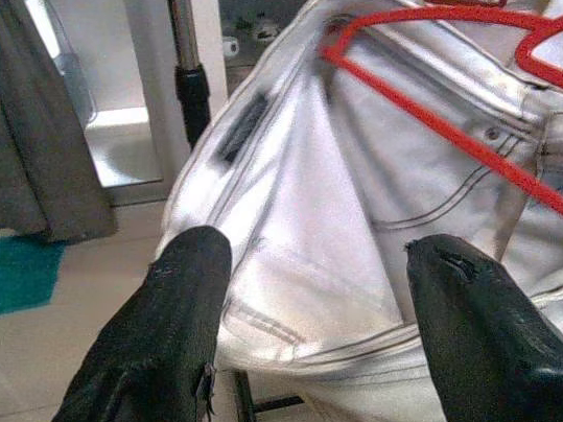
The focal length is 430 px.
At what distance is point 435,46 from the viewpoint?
22.3cm

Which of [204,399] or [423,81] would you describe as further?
[423,81]

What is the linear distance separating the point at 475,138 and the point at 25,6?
3.519 feet

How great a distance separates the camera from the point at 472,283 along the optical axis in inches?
2.89

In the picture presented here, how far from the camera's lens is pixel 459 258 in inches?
3.15

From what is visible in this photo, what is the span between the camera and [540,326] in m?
0.064

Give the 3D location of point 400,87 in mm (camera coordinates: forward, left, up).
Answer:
(240, -68, 70)

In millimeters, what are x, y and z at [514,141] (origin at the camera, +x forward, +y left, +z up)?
(218, -121, 36)

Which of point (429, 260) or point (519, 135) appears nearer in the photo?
point (429, 260)

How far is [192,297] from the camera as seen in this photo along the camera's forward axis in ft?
0.239

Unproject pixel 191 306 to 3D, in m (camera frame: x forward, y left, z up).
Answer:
(0.072, 0.015, -0.016)

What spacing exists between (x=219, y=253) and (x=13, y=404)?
1054 mm

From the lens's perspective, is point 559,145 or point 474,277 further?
point 559,145

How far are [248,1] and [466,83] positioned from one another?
0.812 metres

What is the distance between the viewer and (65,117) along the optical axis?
1056 mm

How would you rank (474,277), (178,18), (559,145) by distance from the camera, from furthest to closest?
(178,18)
(559,145)
(474,277)

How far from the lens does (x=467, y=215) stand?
0.233m

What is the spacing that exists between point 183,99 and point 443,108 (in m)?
0.226

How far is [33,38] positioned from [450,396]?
1153 millimetres

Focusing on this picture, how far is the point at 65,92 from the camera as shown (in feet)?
3.405

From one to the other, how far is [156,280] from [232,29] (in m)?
0.956

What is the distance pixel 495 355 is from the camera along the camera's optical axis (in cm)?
6.3

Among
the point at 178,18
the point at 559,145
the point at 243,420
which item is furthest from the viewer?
the point at 243,420
